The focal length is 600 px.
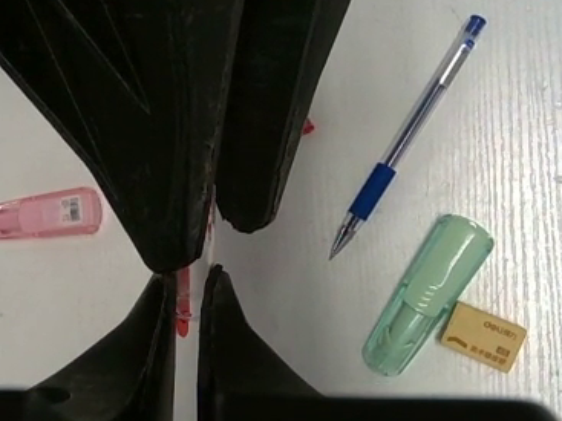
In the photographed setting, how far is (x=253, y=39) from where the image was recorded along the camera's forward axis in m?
0.13

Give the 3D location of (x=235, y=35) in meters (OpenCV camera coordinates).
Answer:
(-0.008, -0.030, 0.103)

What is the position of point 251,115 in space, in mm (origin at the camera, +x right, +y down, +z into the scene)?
(-7, -21, 135)

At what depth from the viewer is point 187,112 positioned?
10.6 cm

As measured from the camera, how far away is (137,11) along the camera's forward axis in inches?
3.98

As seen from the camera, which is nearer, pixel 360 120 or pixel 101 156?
pixel 101 156

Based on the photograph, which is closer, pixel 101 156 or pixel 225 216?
pixel 101 156

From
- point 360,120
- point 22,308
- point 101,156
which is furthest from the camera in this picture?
point 22,308

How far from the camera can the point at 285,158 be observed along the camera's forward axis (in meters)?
0.14

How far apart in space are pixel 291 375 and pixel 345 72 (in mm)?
252

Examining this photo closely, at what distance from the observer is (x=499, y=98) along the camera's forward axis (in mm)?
302

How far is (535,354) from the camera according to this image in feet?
0.96

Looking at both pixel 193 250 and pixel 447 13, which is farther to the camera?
pixel 447 13

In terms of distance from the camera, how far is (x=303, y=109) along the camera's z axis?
134mm

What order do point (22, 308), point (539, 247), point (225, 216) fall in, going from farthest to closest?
1. point (22, 308)
2. point (539, 247)
3. point (225, 216)

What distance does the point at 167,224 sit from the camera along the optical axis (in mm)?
122

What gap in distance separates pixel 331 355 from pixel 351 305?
0.092ft

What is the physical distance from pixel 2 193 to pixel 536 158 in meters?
0.30

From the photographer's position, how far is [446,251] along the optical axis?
29.1 centimetres

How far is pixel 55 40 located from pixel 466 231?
8.82 inches

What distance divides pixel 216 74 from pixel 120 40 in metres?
0.02

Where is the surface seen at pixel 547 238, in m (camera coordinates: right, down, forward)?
(0.124, 0.013, 0.293)
